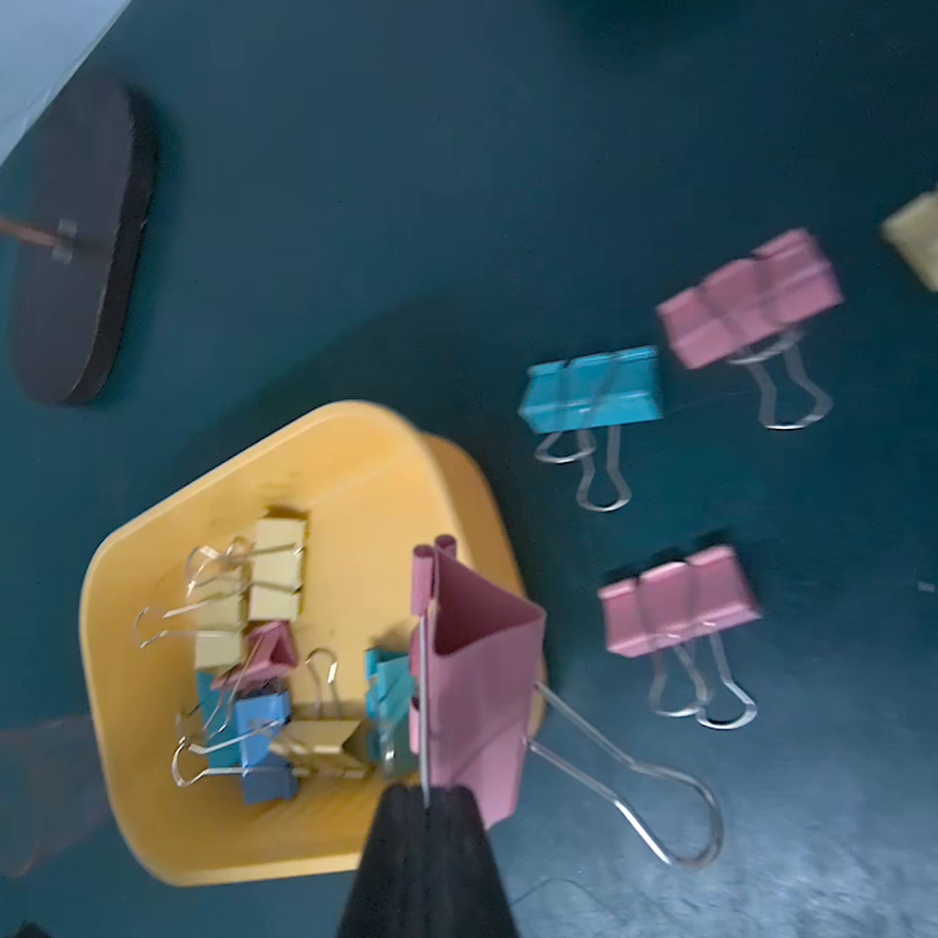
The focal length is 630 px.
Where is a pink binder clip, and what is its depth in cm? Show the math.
Pixel: (759, 295)
Endpoints: (727, 264), (814, 423)
Span in pixels = √((814 − 727)² + (423 − 264)²) = 181 px
Physical span ≈ 6.1 cm
Distance from the camera = focal length × physical span ÷ span in pixels = 630 × 6.1 ÷ 181 = 21.2 cm
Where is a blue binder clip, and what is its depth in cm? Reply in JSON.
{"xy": [590, 392], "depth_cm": 24.9}
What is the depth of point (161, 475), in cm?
41.3
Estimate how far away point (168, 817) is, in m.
0.33
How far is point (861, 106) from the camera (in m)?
0.22
